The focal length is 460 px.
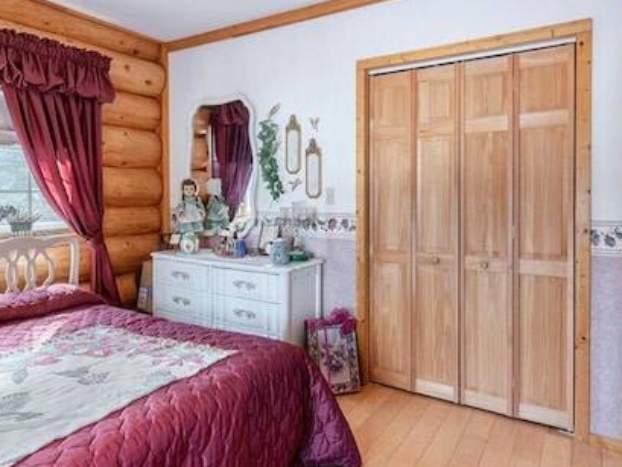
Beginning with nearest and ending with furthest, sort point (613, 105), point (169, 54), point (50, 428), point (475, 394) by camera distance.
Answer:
point (50, 428) → point (613, 105) → point (475, 394) → point (169, 54)

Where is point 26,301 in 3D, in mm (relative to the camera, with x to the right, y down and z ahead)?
(-1523, 360, 2448)

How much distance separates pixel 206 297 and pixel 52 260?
100cm

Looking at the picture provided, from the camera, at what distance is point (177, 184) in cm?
379

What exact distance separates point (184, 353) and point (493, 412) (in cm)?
184

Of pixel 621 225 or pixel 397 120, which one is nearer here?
pixel 621 225

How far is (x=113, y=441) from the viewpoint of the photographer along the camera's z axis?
1294mm

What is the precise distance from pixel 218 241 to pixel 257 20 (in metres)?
1.68

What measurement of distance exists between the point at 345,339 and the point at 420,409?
1.89 feet

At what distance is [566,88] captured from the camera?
2415 mm

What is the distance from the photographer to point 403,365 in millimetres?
3027

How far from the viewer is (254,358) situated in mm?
1896

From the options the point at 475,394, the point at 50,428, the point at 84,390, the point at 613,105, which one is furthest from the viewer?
the point at 475,394

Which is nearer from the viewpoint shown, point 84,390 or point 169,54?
point 84,390

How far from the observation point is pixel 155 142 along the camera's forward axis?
3785 mm

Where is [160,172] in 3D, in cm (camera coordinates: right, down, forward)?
(-129, -52, 386)

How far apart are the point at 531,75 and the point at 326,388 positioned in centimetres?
195

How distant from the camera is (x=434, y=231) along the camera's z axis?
9.39 feet

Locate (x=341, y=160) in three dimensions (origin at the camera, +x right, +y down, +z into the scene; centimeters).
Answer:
(20, -50, 310)

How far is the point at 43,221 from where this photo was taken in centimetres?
316

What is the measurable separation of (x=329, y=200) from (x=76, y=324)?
170 centimetres

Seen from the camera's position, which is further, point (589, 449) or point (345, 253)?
point (345, 253)

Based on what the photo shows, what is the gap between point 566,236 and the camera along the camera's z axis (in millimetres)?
2487
